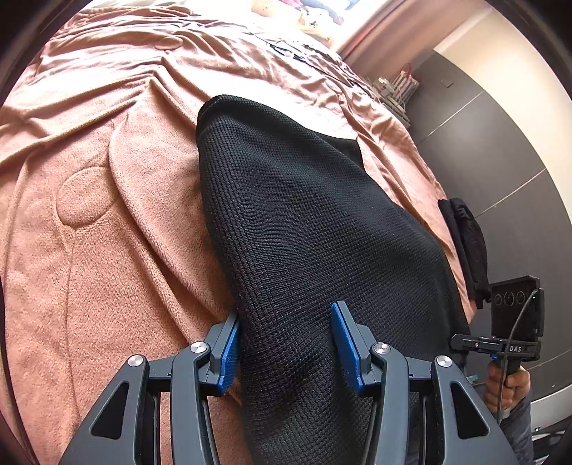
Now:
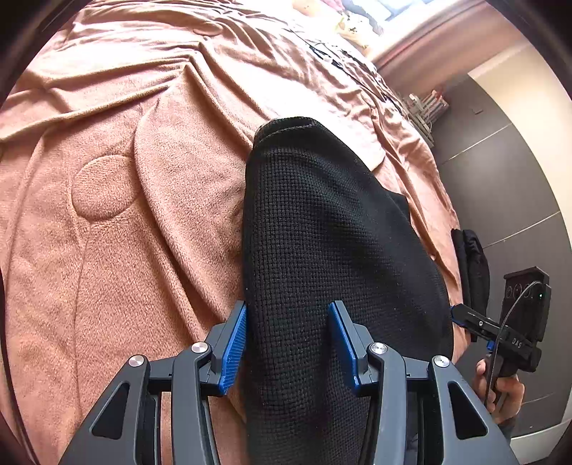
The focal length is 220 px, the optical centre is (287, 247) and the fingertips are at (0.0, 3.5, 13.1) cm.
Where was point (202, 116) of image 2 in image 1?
[170, 122]
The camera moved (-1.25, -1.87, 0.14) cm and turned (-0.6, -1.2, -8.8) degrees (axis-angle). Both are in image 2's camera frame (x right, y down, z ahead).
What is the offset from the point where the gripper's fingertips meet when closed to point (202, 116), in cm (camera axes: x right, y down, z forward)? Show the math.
Same point in image 1: (170, 122)
Lens distortion: too large to triangulate
Depth by eye ≈ 16.5 cm
Right of the camera ≈ -7.8 cm
Down from the camera ≈ -12.0 cm
Offset = (right, down, depth) − fingertips = (-7.8, -12.0, 16.5) − (0.0, 3.5, 13.1) = (-7.8, -15.5, 3.4) cm
Would closing now pinch that exact spot? no
